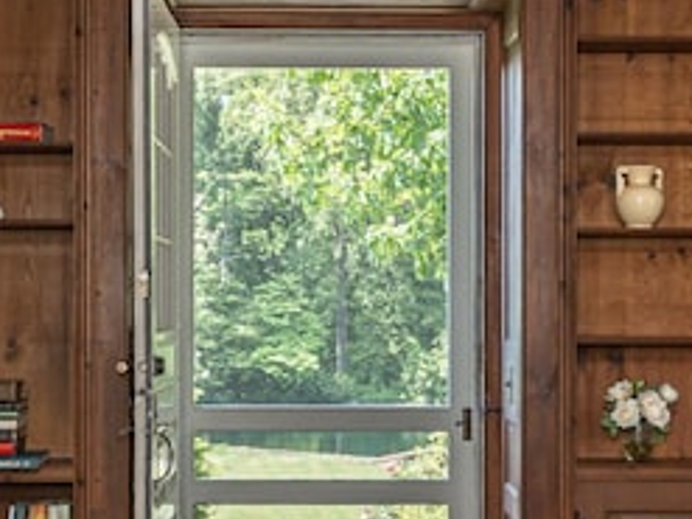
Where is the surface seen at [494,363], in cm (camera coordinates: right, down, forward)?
(49, 35, 639)

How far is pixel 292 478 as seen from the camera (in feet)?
20.9

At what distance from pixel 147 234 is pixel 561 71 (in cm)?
143

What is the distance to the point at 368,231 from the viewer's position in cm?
646

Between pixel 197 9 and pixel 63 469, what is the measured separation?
1645 mm

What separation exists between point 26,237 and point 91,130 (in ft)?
1.63

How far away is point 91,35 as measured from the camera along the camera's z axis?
222 inches

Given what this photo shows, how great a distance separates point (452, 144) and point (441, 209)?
219 millimetres

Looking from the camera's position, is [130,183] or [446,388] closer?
[130,183]

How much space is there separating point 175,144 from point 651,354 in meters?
1.64

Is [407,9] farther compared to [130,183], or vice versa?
[407,9]

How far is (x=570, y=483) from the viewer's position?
5.77 meters

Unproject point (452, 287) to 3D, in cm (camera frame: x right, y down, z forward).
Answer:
(36, 10, 646)

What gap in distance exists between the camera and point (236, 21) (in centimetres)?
631

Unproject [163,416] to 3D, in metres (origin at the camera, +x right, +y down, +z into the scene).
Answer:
(-0.53, 0.46, 5.57)

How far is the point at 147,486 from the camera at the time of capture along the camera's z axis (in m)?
5.14

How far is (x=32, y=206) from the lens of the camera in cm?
590

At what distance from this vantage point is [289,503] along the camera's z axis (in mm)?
6381

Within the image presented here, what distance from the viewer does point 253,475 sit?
6.39m

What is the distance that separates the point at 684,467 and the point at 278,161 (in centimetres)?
169
